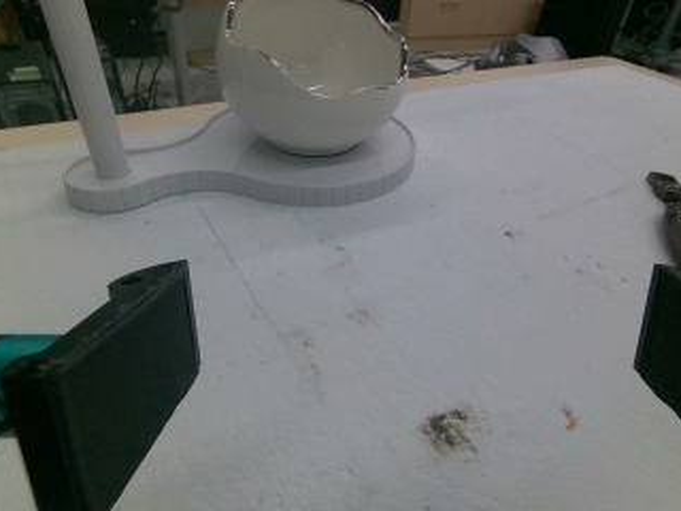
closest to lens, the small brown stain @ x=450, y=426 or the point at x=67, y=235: the small brown stain @ x=450, y=426
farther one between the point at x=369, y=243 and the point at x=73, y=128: the point at x=73, y=128
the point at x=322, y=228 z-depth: 296 millimeters
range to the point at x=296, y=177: 320 millimeters
